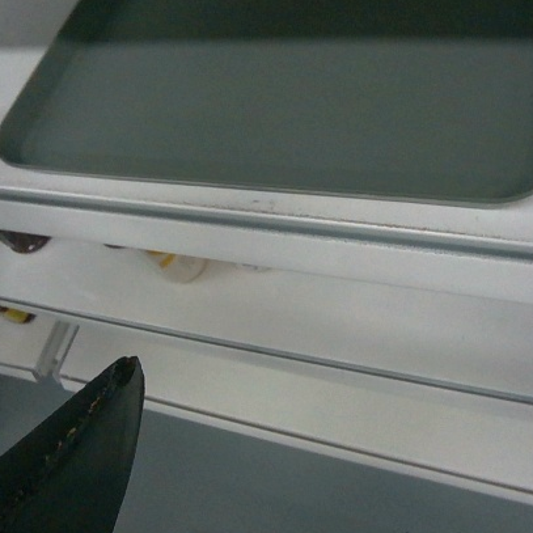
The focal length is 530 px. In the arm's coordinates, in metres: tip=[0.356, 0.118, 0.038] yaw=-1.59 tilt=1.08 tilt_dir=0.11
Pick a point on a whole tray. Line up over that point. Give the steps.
Whole tray: at (307, 67)
Going straight down, the gripper lands at: (402, 474)
Gap right in the picture: about -0.043 m
Gap up in the picture: about 0.244 m
Picture right, in the arm's axes = (cos(yaw), sin(yaw)) = (cos(-1.59), sin(-1.59)) = (-0.019, -1.000)
Picture up, in the arm's axes = (-sin(yaw), cos(yaw)) = (1.000, -0.019)
Move = gap right * picture right + gap up * picture up = -0.043 * (-0.019, -1.000) + 0.244 * (1.000, -0.019) = (0.245, 0.038) m
Target = tip + move = (0.356, 0.118) + (0.245, 0.038) = (0.601, 0.156) m
Length of the move = sqrt(0.245^2 + 0.038^2) = 0.248 m
Lined up before the move (within 0.02 m)? 0.248 >= 0.02, so no
